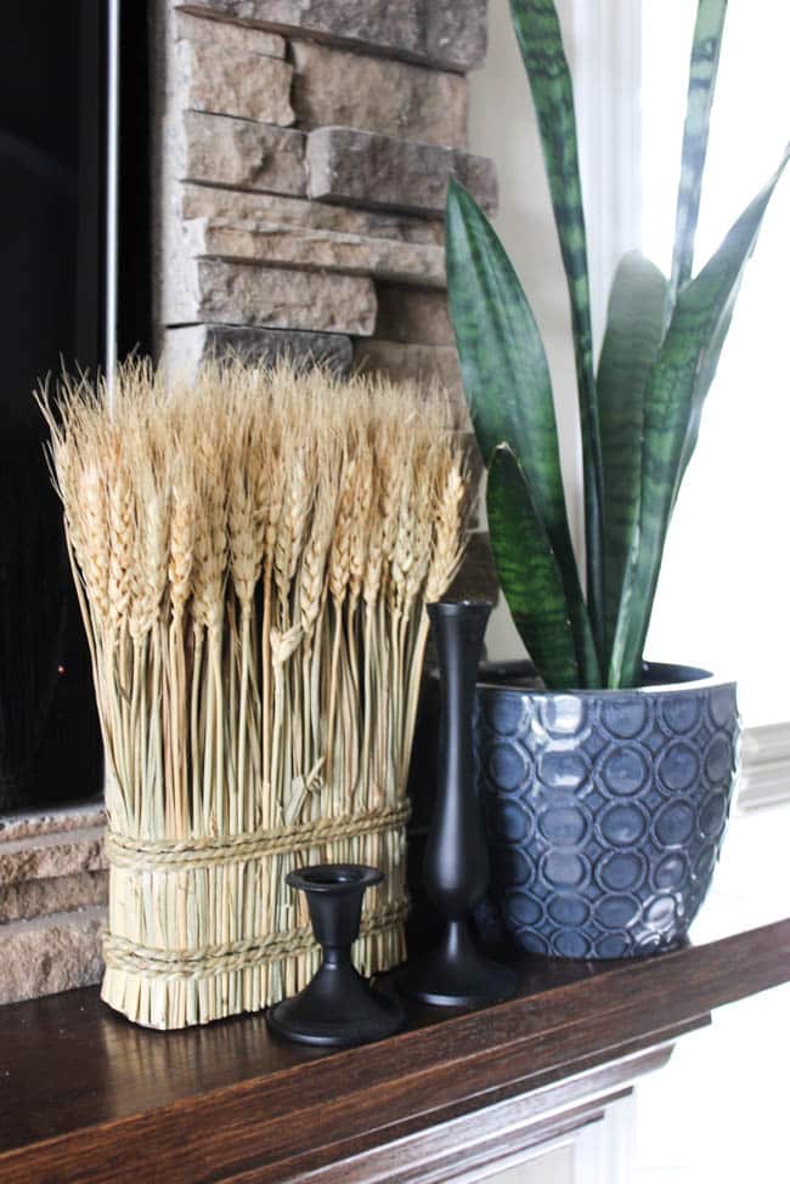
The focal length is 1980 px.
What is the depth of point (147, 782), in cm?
103.7
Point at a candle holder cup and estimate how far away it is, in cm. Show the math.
Pixel: (337, 975)
Endpoints: (334, 864), (337, 1046)
Size in pixels = sqrt((337 - 334)^2 + (1046 - 864)^2) = 182 px
Actual size: about 9.5 cm
Depth = focal length * actual size / size in pixels = 1980 * 9.5 / 182 = 103.4 cm
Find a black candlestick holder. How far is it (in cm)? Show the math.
Pixel: (457, 827)
Endpoints: (457, 601), (457, 1006)
Size in pixels = 1006 - 601 = 405 px
Actual size: about 22.5 cm
Depth = focal length * actual size / size in pixels = 1980 * 22.5 / 405 = 110.0 cm
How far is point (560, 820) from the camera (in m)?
1.128
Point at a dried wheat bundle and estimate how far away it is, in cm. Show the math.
Pixel: (249, 657)
Endpoints: (230, 1012), (269, 370)
Size in pixels = sqrt((269 - 230)^2 + (1012 - 370)^2) = 643 px
Actual size: about 34.3 cm
Depth = focal length * actual size / size in pixels = 1980 * 34.3 / 643 = 105.6 cm
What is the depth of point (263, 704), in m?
1.069
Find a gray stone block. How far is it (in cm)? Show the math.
Pixel: (315, 250)
Endpoints: (184, 236), (444, 265)
Size in pixels = sqrt((444 - 184)^2 + (265 - 236)^2) = 262 px
Actual size: about 15.8 cm
Depth = focal length * actual size / size in pixels = 1980 * 15.8 / 262 = 119.4 cm
